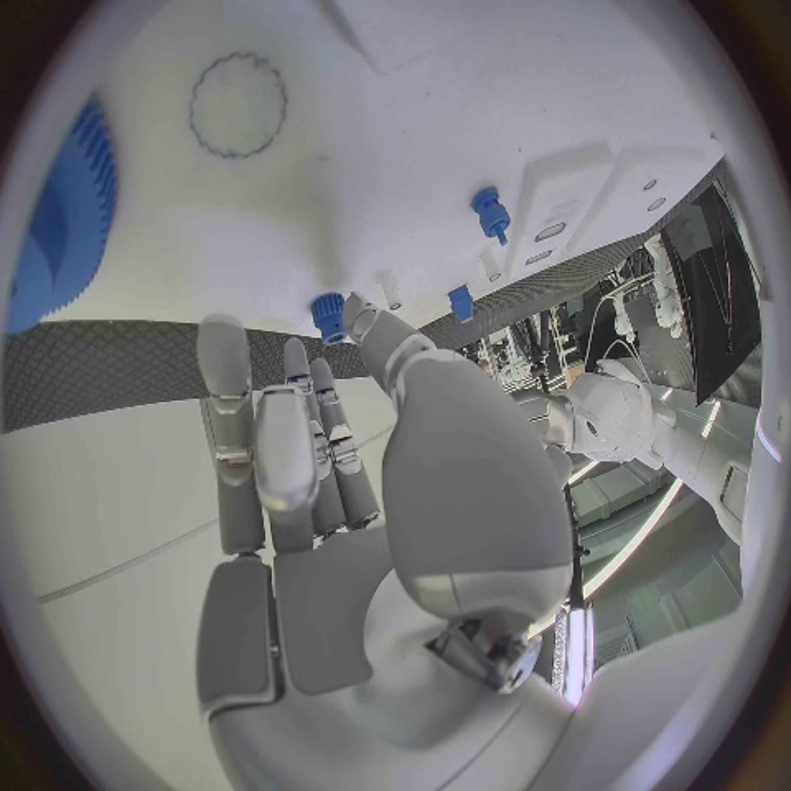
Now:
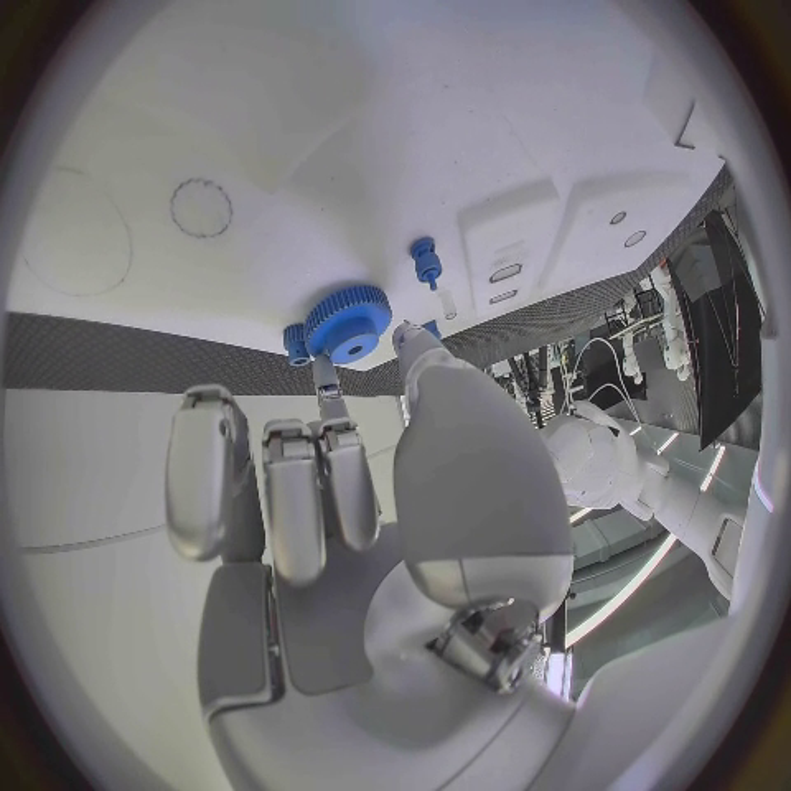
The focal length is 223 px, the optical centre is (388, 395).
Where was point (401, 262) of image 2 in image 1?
[459, 216]
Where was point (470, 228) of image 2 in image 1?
[542, 181]
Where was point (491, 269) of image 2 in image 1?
[541, 227]
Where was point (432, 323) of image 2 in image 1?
[462, 289]
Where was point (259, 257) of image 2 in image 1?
[306, 196]
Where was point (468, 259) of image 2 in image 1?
[525, 216]
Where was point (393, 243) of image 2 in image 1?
[459, 192]
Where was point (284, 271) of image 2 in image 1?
[332, 218]
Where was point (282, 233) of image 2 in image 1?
[345, 160]
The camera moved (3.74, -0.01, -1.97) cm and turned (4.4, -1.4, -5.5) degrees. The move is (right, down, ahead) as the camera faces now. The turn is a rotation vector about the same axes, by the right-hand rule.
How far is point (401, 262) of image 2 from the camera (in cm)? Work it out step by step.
In image 1: (459, 216)
Lens distortion: too large to triangulate
Depth ≈ 11.8 cm
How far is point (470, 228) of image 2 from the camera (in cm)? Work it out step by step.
In image 1: (542, 181)
Lens distortion: too large to triangulate
Depth ≈ 9.4 cm
